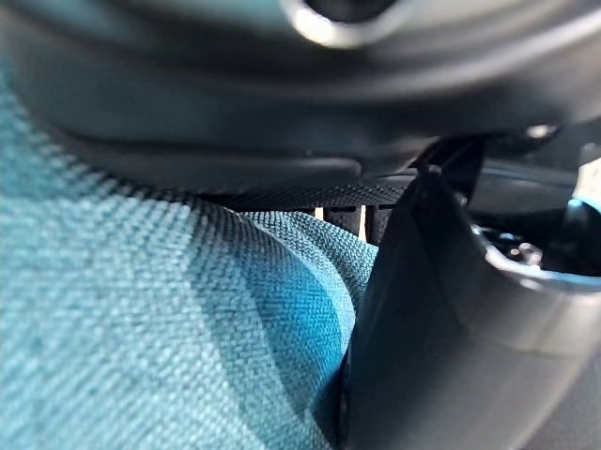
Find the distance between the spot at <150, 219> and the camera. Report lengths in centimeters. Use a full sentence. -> The camera is separated from the spot at <150, 219> by 6.8 centimeters.
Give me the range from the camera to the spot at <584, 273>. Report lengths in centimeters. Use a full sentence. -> The spot at <584, 273> is at a depth of 5.7 centimeters.
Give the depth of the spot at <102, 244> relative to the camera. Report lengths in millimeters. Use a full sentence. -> The range from the camera to the spot at <102, 244> is 62 millimeters.
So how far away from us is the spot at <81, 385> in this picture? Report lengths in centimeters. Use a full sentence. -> Along the camera's viewing axis, the spot at <81, 385> is 5.2 centimeters out.
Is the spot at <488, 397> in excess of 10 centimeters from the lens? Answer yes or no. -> no
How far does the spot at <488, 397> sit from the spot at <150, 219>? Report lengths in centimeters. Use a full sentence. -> The spot at <488, 397> lies at a distance from the spot at <150, 219> of about 9.2 centimeters.
